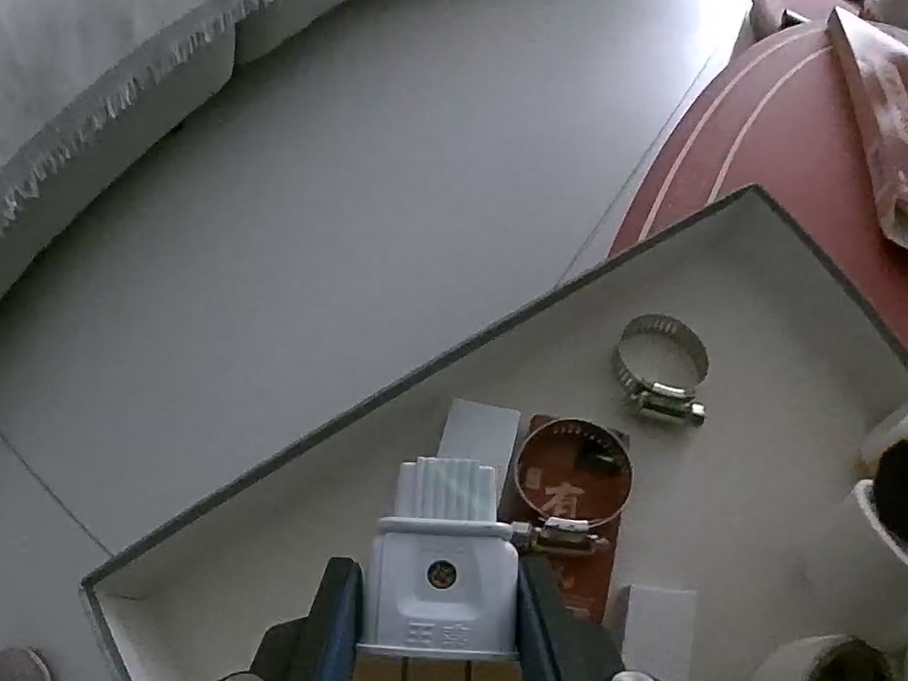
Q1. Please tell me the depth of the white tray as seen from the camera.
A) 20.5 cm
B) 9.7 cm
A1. A

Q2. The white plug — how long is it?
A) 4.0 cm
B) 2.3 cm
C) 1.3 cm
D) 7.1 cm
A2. A

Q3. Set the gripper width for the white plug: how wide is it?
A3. 2.8 cm

